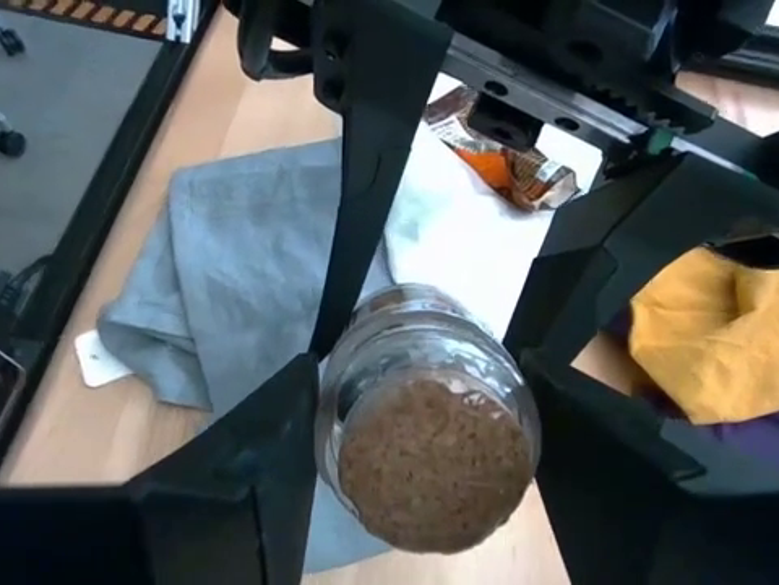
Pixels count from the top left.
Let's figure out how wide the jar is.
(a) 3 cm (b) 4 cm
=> b
